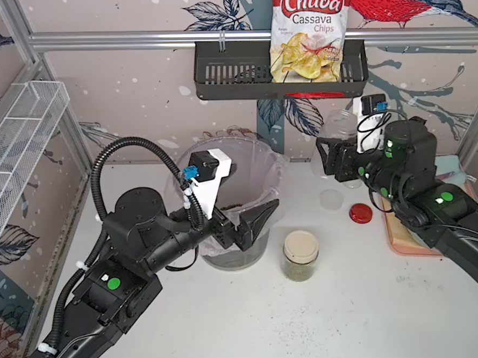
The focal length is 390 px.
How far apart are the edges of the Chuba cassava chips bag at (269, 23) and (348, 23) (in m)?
0.177
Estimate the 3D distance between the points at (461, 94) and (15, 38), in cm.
117.0
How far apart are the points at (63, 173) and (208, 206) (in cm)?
81.8
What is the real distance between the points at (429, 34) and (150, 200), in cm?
84.5
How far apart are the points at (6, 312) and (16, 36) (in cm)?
64.3
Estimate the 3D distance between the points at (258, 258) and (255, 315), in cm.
14.3
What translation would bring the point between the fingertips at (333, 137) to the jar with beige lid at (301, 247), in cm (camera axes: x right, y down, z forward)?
-4.1, 23.2, 16.4
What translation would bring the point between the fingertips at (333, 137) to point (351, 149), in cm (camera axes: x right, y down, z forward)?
1.0, 3.5, -10.1
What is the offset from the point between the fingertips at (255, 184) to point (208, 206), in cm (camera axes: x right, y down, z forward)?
-6.5, 3.2, -8.0
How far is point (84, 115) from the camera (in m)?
1.150
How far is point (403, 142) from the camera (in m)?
0.534
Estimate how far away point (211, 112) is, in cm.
116.1
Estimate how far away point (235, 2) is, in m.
0.932
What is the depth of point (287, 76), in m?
0.905
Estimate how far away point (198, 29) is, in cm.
97.8
